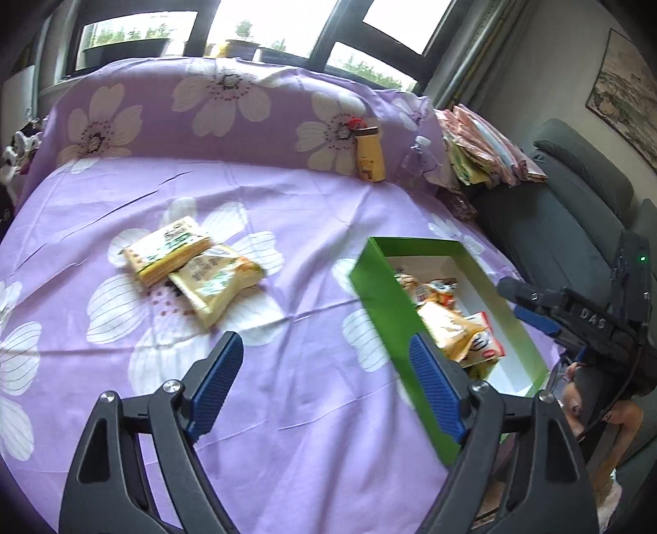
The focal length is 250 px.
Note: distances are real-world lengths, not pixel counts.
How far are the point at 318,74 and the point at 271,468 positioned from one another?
2.631ft

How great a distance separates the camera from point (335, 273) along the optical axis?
33.9 centimetres

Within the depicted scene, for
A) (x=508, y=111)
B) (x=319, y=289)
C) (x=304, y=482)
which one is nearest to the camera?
(x=304, y=482)

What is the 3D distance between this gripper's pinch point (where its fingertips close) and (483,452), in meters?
0.097

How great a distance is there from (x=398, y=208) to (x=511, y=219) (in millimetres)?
536

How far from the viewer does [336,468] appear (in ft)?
0.545

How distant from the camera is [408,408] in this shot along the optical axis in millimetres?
230

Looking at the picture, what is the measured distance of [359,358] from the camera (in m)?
0.260

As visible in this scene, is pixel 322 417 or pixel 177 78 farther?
pixel 177 78

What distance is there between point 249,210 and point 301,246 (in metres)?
0.100

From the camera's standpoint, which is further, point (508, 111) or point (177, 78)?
point (508, 111)

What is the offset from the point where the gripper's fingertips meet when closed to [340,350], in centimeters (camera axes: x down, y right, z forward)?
(5.2, 1.3, 13.0)

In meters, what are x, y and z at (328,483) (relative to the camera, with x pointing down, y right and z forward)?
(0.180, -0.001, 0.154)

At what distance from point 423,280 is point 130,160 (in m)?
0.583

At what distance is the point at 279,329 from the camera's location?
0.823 feet

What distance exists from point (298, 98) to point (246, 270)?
44.7 centimetres

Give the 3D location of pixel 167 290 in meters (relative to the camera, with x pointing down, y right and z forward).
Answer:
(0.023, -0.171, 0.227)

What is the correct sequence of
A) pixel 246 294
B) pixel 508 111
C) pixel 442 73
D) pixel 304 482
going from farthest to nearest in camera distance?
pixel 442 73 > pixel 508 111 > pixel 246 294 > pixel 304 482

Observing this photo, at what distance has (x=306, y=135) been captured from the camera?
1.735 ft

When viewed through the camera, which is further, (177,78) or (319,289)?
(177,78)

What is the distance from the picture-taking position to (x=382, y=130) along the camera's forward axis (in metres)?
0.593

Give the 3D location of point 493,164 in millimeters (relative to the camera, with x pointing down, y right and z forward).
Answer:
(-345, 542, 650)

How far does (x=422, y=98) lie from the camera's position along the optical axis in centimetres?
60.9

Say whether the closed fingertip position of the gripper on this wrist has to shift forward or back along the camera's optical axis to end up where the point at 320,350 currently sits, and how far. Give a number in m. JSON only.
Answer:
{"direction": "forward", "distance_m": 0.121}

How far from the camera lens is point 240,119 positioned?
1.465 ft

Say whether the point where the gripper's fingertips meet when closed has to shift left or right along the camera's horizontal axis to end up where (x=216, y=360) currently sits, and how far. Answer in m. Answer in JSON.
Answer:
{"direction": "left", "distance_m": 0.045}

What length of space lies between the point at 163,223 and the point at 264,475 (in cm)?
30.8
